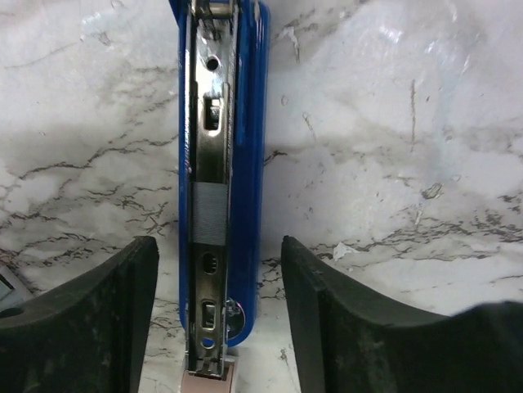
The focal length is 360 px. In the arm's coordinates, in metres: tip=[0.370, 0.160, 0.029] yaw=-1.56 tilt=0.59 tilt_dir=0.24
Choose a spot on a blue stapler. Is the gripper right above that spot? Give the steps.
Blue stapler: at (222, 26)
Going straight down, the gripper lands at: (218, 243)
Offset right in the image ≈ 0.006 m
Offset up in the image ≈ 0.080 m
Image right, in the arm's axes = (cos(yaw), sin(yaw)) = (cos(-1.56), sin(-1.56)) = (0.011, -1.000)
Image up, in the arm's axes = (-sin(yaw), cos(yaw)) = (1.000, 0.011)
Move = offset right × image right + offset up × image up = 0.006 × (0.011, -1.000) + 0.080 × (1.000, 0.011) = (0.080, -0.005) m
Goal = tip + move = (0.370, 0.160) + (0.080, -0.005) = (0.450, 0.155) m
Length of the move = √(0.080² + (-0.005)²) = 0.080 m
Lined up (within 0.02 m)? 0.080 ≥ 0.02, so no
